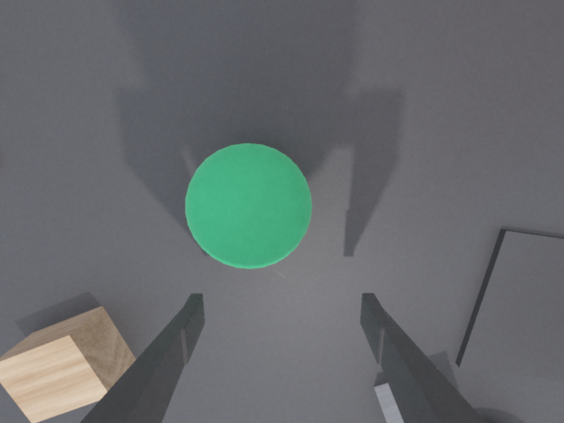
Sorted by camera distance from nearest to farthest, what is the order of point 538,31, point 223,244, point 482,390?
point 223,244, point 538,31, point 482,390

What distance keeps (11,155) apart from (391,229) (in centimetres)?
20.5

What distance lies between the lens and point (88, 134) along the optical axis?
14.5cm

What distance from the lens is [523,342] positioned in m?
0.165

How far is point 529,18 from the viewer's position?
0.130m

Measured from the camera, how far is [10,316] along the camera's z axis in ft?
0.559

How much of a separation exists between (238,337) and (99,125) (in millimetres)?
140

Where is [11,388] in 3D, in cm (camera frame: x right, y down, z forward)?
(-14.3, 9.4, 15.0)

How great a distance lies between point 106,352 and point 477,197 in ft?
0.720

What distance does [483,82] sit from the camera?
0.137m

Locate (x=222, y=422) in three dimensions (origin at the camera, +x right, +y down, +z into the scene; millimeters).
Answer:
(-39, 139, 187)

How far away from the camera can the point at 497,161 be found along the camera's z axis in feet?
0.477

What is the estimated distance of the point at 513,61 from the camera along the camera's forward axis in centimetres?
13.4

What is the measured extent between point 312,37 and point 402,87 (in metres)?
0.049

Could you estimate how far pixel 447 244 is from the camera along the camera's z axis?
6.15 inches

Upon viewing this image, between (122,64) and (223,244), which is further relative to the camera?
(122,64)
